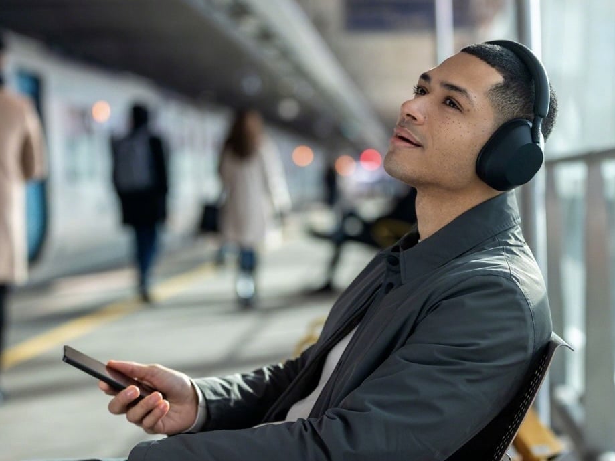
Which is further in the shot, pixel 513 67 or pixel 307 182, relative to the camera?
pixel 307 182

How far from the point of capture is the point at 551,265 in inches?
194

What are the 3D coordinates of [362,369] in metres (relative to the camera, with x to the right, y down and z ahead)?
(0.09, 0.23, 1.57)

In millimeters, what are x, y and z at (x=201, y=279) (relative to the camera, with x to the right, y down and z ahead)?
(-1190, 546, 10697)

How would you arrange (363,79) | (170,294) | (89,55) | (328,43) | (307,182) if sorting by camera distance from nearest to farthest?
(170,294)
(89,55)
(328,43)
(363,79)
(307,182)

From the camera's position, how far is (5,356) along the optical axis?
6.10 metres

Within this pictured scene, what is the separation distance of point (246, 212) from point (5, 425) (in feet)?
13.1

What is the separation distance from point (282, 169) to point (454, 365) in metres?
34.0

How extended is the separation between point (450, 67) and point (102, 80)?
1252 centimetres

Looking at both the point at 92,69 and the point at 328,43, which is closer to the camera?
the point at 92,69

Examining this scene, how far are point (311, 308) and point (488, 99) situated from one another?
259 inches

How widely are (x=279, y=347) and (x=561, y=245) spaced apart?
2.10 m

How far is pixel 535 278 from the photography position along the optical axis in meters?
1.59

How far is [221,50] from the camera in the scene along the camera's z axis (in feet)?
48.7

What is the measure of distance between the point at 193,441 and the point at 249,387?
51 cm

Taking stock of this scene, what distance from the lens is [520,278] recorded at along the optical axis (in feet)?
5.03

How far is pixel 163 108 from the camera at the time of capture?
18065 millimetres

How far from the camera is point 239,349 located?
6.19 m

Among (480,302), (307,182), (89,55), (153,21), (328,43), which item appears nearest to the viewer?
(480,302)

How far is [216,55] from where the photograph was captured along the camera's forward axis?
15415mm

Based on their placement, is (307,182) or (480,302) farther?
(307,182)

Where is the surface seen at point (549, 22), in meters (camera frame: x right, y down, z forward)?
(1.87, -1.61, 7.41)

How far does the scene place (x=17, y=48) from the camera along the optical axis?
33.6 feet
